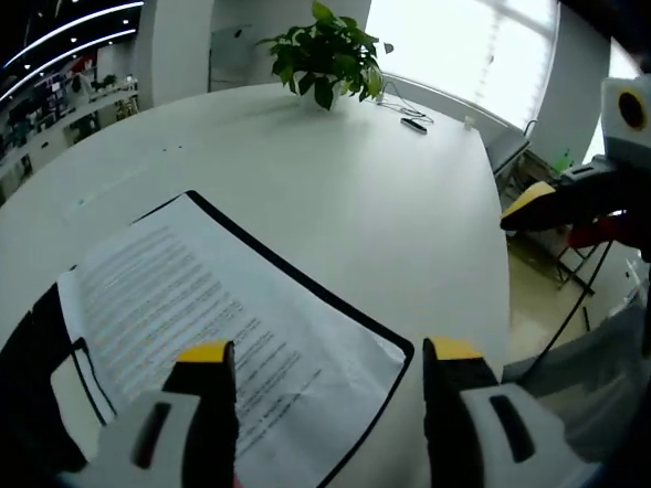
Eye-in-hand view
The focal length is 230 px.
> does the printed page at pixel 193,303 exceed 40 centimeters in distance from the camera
no
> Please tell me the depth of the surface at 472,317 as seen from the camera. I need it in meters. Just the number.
0.198
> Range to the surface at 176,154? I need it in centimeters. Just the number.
34.5
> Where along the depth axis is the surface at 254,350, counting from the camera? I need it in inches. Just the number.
5.6
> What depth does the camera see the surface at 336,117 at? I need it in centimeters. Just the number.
61.2
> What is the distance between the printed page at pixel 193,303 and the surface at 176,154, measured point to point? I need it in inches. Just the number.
13.0
